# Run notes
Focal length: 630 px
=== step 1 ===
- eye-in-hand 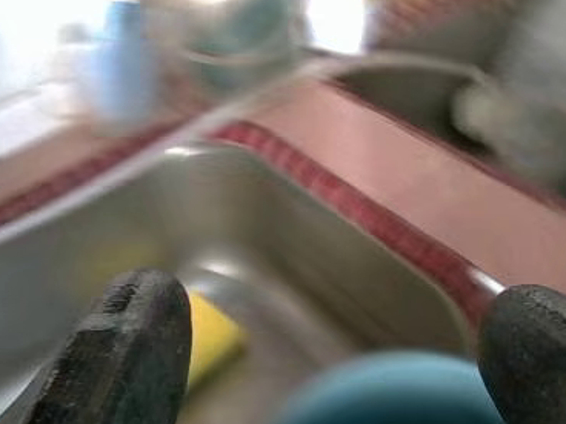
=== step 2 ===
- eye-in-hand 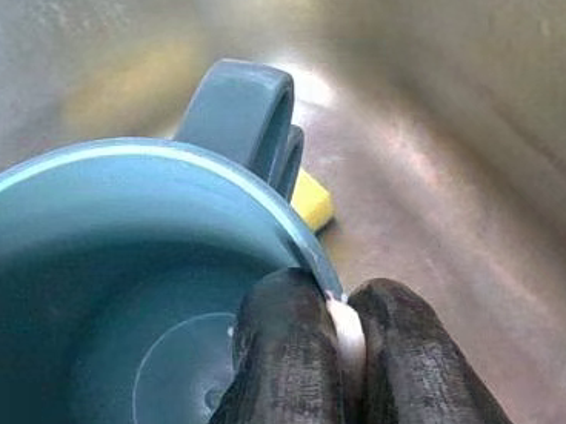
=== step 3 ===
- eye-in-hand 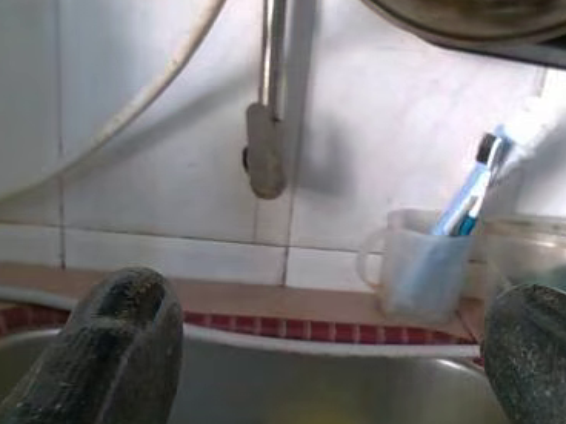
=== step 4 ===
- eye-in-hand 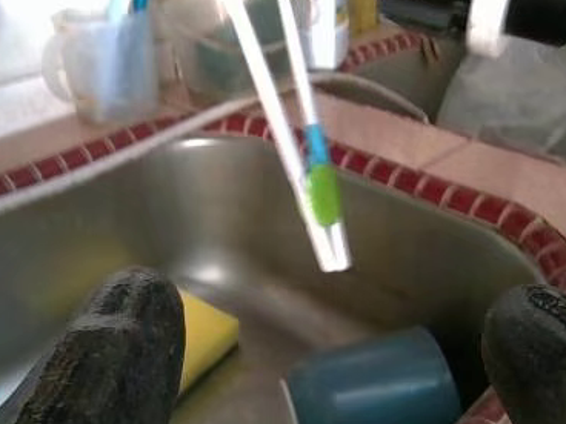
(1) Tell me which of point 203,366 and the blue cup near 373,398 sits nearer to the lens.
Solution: The blue cup near 373,398 is nearer.
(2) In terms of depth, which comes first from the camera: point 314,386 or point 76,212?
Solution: Point 314,386 sits closer.
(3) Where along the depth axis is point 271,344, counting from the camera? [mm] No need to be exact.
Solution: Close to 488 mm.
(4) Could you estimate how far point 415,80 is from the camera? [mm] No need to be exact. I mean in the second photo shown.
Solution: That's 279 mm.
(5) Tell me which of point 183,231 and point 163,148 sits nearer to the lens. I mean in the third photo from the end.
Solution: point 163,148
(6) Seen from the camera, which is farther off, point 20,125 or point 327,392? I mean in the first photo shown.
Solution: Point 20,125 is the more distant one.
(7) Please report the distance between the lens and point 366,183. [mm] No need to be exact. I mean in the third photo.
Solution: The depth is 522 mm.
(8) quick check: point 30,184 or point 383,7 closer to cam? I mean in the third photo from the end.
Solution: Going with point 30,184.
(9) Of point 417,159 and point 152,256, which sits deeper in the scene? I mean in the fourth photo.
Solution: I think point 152,256.
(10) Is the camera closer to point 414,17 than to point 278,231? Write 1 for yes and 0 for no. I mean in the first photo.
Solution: 0
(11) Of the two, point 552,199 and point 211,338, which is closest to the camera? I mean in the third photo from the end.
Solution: Point 211,338 is closest.
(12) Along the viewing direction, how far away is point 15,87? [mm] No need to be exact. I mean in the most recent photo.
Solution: Close to 472 mm.
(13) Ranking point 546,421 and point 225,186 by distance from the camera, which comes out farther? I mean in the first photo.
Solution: Looks like point 225,186.
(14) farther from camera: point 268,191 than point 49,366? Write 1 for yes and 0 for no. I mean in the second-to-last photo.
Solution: 1
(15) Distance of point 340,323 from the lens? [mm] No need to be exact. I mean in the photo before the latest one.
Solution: About 486 mm from the camera.
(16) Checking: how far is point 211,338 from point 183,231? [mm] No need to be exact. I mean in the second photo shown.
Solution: The distance is about 35 mm.
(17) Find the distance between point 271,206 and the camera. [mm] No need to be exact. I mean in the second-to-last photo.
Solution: Depth: 524 mm.
